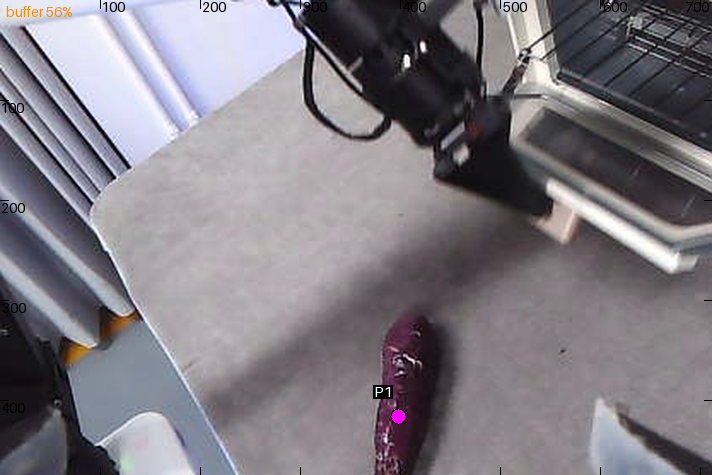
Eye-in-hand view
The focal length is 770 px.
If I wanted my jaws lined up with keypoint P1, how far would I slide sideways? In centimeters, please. Right 4.3 cm
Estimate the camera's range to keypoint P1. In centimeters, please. 55.8 cm
